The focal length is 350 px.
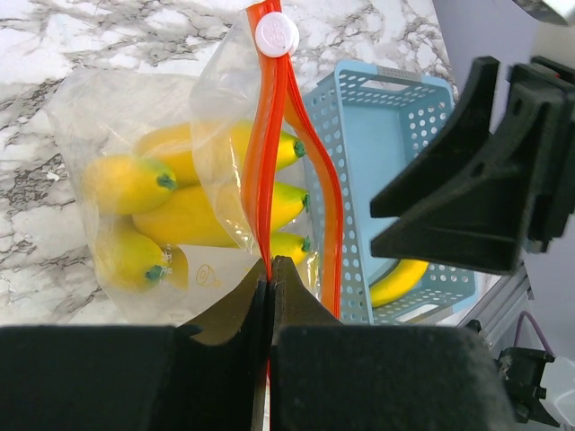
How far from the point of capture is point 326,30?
18.16 inches

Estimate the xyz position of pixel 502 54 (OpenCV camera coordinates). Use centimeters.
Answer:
(36.5, -28.6, 59.9)

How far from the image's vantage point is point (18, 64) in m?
0.27

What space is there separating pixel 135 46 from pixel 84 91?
6.6 centimetres

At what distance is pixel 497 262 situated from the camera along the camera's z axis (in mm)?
195

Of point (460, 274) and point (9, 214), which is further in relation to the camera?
point (460, 274)

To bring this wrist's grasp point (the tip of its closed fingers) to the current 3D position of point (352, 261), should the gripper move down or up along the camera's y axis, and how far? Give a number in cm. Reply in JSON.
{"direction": "down", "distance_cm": 2.4}

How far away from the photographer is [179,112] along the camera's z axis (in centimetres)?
33.0

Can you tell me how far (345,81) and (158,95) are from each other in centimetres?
19.7

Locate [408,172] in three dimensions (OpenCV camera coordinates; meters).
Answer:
(0.080, -0.032, 0.240)

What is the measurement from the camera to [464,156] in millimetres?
229

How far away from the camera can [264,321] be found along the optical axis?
3.24 inches

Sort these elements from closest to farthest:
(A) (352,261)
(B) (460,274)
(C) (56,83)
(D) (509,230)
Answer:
(D) (509,230) < (C) (56,83) < (A) (352,261) < (B) (460,274)

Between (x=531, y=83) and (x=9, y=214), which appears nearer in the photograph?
(x=531, y=83)

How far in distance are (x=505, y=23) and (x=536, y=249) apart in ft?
1.86

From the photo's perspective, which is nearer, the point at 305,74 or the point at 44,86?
the point at 44,86

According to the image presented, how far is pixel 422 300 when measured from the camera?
46.2 cm

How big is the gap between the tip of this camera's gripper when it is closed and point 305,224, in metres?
0.26

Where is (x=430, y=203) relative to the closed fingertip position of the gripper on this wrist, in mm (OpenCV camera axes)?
(85, -28, 46)

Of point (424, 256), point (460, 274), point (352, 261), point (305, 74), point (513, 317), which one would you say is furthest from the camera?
point (513, 317)

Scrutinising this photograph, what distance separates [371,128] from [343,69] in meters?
0.15

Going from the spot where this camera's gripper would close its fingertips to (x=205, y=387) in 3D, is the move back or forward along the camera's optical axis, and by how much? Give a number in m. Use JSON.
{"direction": "back", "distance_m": 0.105}

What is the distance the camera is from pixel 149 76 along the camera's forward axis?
327mm

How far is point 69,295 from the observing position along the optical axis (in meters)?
0.28

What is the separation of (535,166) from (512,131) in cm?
2.0

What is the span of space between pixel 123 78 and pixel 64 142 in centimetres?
7.9

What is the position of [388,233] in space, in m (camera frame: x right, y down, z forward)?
(0.059, 0.008, 0.211)
